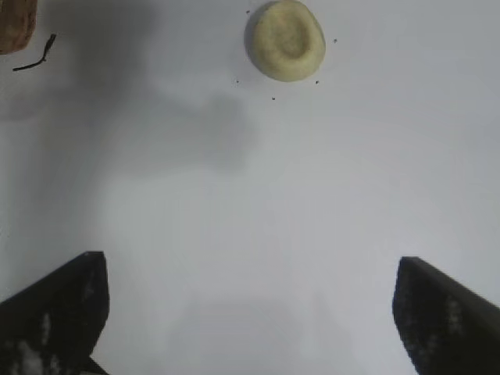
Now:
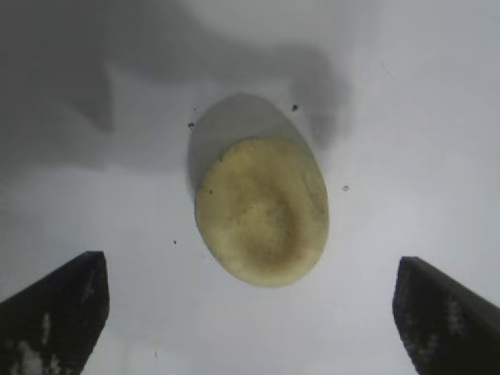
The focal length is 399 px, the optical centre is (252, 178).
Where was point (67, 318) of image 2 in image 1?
on the gripper
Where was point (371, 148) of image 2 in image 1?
[349, 16]
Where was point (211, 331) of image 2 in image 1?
[257, 139]
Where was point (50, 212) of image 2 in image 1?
[162, 67]
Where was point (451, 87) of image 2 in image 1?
out of view
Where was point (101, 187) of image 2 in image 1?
[193, 50]
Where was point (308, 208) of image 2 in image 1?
[313, 29]
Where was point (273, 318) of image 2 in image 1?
[296, 127]
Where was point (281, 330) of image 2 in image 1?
[302, 135]
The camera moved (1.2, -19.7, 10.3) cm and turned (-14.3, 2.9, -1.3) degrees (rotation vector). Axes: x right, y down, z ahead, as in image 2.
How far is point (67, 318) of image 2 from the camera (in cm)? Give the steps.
In image 1: it moves with the camera, so can't triangulate
Estimated depth: about 9.7 cm
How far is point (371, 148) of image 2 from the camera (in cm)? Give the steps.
In image 1: (349, 16)
Lens distortion: small
With the camera's turn undone = (349, 16) rotated by (14.3, -2.9, 1.3) degrees = (346, -111)
Shift in y = -111 - 148 = -259 px
Pixels from centre = -111 - 178 = -289 px
Depth = (focal length * move down - pixels from centre * move ahead) / shift = (399 * (-19.7) - (-289) * 10.3) / (-259) = (-7860.3 - (-2976.7)) / (-259) = -4883.6 / (-259) = 18.9 cm
